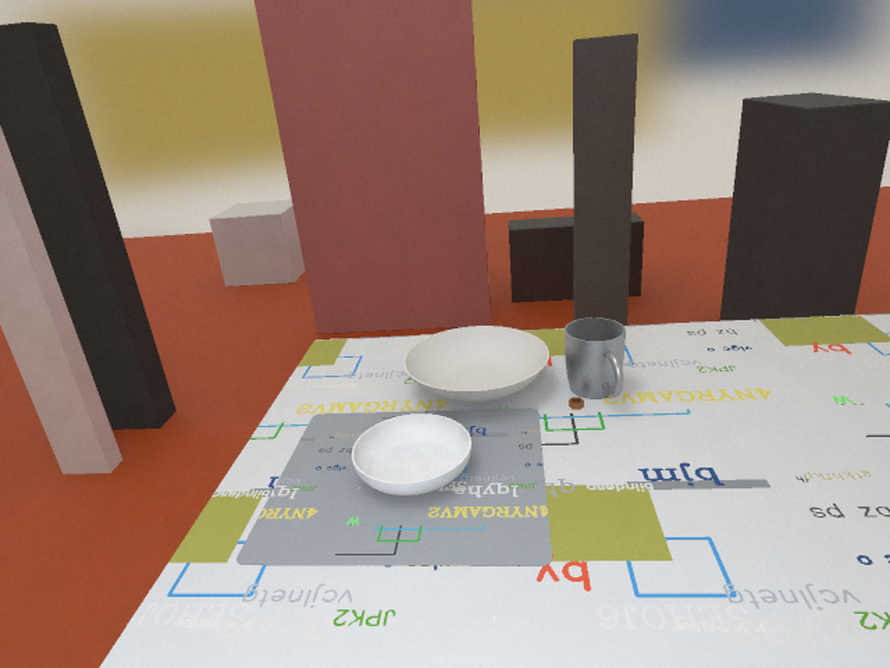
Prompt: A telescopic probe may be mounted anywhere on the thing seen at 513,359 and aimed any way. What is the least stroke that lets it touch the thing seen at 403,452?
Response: around 0.036 metres

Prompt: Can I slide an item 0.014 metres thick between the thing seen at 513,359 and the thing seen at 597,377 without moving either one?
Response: yes

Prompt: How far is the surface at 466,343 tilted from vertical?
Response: around 43°

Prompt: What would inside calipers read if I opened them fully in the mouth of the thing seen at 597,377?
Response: around 0.069 metres

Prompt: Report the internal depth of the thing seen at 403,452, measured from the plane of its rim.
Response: around 0.026 metres

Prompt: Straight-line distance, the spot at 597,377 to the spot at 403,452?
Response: around 0.249 metres

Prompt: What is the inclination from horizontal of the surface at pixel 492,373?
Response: around 1°

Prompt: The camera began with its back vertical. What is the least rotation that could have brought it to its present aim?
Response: around 24°

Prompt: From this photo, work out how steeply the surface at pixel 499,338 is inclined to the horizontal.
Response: around 51°

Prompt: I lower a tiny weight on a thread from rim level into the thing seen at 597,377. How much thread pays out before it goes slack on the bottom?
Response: around 0.076 metres

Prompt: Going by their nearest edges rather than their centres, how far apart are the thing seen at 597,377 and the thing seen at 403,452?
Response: around 0.168 metres

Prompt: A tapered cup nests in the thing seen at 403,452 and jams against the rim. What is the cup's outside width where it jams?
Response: around 0.123 metres

